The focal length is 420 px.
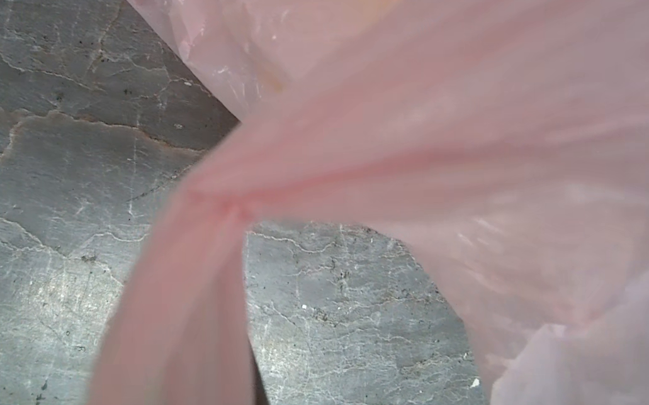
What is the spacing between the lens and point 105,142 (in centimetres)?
16.9

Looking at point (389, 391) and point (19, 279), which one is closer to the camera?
point (19, 279)

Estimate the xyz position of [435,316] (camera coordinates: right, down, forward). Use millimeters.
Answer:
(55, 54, 262)

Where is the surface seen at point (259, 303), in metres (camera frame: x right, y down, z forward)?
(-0.033, 0.045, 0.214)

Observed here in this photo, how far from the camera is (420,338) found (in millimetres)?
260

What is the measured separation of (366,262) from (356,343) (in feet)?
0.129

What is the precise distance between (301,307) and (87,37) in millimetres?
159

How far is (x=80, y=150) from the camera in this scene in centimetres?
16.5

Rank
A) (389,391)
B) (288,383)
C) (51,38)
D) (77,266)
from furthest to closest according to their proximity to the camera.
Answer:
(389,391) > (288,383) > (77,266) > (51,38)

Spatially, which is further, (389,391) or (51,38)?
(389,391)

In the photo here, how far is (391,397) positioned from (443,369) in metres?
0.033

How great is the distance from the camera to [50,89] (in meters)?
0.154

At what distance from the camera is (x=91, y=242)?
0.174 m

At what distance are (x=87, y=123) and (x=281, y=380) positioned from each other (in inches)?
5.89

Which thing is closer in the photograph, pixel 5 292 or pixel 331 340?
pixel 5 292

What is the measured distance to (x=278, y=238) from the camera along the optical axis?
0.214 m

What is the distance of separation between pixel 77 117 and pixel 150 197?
46 millimetres

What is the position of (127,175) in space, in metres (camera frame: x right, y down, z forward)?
(-0.087, -0.010, 0.176)

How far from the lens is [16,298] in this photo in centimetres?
16.4

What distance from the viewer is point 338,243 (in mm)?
229

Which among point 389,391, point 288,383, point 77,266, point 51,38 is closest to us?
point 51,38

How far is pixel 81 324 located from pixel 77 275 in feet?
0.067

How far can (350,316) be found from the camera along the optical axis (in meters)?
0.239
